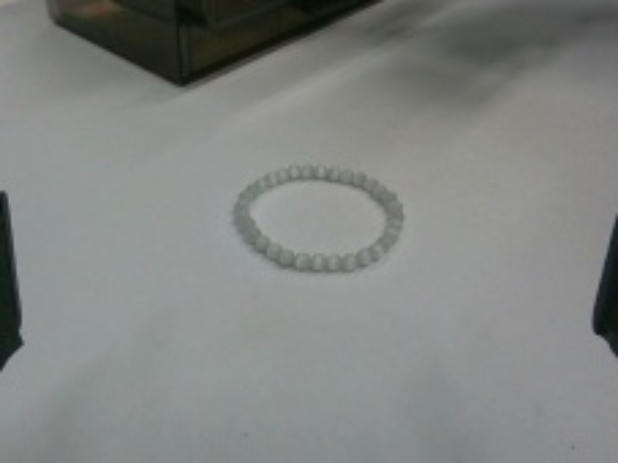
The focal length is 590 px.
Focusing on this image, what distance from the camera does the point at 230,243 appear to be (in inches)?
8.85

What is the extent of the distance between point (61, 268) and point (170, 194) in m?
0.056

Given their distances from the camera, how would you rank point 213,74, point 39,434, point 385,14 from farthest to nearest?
point 385,14 > point 213,74 > point 39,434

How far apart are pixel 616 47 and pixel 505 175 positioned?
0.181 m

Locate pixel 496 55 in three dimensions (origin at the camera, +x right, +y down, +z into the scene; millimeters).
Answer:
(113, -107, 363)

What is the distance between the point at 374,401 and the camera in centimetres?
17.9

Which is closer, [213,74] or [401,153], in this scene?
[401,153]

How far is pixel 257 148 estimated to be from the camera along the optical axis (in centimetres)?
27.3

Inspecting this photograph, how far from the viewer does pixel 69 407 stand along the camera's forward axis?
0.552ft

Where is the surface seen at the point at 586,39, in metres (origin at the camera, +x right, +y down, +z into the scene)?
(0.178, -0.124, 0.391)

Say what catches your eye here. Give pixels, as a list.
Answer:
- bracelet (273, 249)

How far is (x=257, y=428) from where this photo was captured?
169 mm

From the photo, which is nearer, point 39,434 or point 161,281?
point 39,434

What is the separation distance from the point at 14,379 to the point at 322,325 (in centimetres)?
9.7

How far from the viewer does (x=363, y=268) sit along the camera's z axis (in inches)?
8.68

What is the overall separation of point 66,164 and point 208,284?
0.327 feet

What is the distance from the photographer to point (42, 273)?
206mm

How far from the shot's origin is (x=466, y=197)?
10.10 inches
